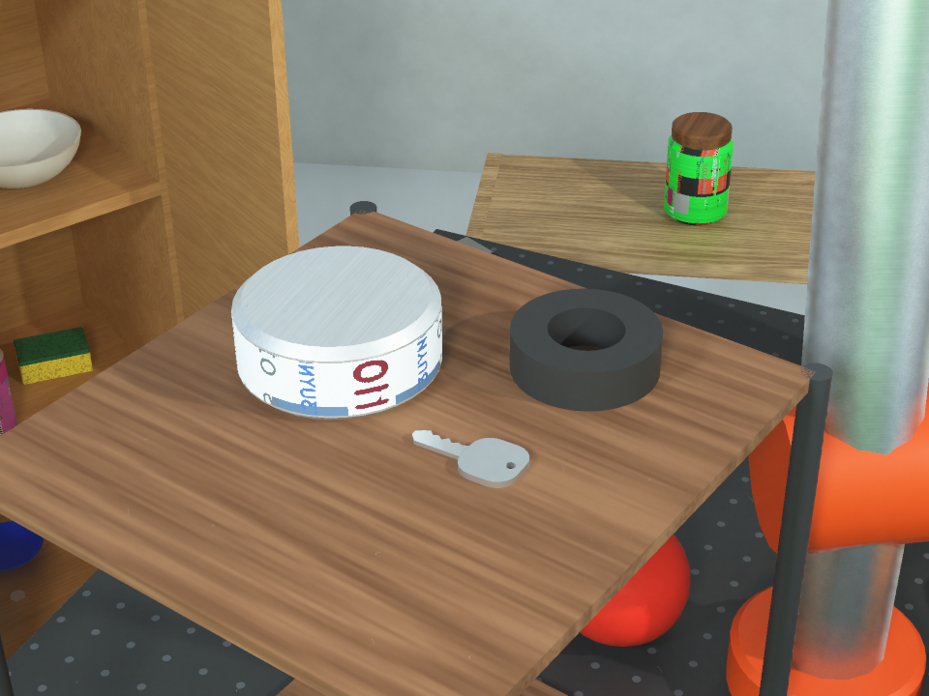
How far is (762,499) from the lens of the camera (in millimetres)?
823

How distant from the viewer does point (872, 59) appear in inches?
27.16

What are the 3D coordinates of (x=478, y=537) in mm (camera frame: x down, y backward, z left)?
(69, -593, -5)

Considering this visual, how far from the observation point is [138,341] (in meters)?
2.165

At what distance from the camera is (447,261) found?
0.754 meters

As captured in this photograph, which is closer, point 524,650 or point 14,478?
point 524,650

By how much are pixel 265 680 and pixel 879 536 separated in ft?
1.112

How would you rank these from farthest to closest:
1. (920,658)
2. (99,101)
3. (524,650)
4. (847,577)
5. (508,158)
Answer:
(99,101), (508,158), (920,658), (847,577), (524,650)

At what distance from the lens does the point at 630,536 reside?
593 mm

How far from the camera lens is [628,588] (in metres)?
0.874

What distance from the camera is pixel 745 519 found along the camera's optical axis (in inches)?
39.68

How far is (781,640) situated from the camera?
2.475 ft

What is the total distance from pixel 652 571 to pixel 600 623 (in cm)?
4.0

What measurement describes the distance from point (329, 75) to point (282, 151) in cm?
161.2

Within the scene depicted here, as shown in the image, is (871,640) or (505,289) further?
(871,640)

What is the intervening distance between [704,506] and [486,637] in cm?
48.9

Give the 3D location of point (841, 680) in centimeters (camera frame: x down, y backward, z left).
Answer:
(17.1, -84.7, -19.4)
